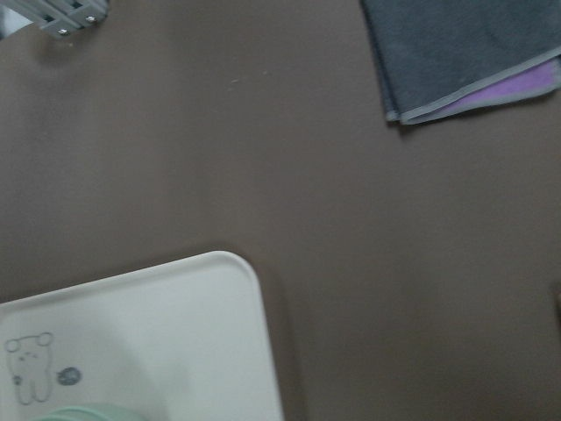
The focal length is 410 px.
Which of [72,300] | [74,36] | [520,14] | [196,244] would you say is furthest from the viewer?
[74,36]

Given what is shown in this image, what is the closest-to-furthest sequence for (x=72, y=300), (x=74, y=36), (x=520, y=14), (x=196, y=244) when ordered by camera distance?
(x=520, y=14)
(x=196, y=244)
(x=72, y=300)
(x=74, y=36)

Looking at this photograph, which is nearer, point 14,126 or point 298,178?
point 298,178

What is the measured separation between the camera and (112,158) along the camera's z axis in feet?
1.250

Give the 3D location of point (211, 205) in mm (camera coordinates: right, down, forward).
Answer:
(-60, -3, 345)

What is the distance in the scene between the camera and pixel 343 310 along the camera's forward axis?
0.304 metres

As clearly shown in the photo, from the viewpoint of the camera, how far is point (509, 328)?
271 mm

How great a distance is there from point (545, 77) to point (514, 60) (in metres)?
0.023

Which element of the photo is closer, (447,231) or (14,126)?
(447,231)

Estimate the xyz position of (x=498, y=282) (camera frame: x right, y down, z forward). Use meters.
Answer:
(0.147, 0.050, 0.275)

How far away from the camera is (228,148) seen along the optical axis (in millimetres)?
345

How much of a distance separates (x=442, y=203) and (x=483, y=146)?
0.049 meters

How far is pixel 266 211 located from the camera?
12.98 inches

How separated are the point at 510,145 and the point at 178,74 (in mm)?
278

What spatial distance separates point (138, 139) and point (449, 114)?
0.265 meters

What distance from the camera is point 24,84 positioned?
0.424 meters

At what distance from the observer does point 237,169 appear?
341mm

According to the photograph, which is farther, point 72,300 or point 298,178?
point 72,300

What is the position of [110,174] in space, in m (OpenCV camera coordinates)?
(-0.160, -0.033, 0.380)

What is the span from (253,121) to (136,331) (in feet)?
0.687

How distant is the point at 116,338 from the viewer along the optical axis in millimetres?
360

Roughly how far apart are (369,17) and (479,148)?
130mm

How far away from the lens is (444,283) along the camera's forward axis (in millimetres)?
285
